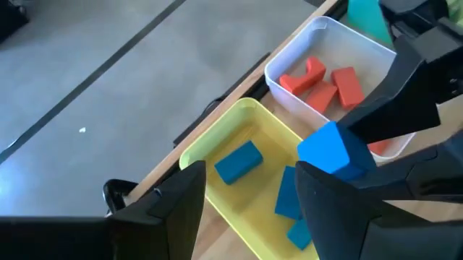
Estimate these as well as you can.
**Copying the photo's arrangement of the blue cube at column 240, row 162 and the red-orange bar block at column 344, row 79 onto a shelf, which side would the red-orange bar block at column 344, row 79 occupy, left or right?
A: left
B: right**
B

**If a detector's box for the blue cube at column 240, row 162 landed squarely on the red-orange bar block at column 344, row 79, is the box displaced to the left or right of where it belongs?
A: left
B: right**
B

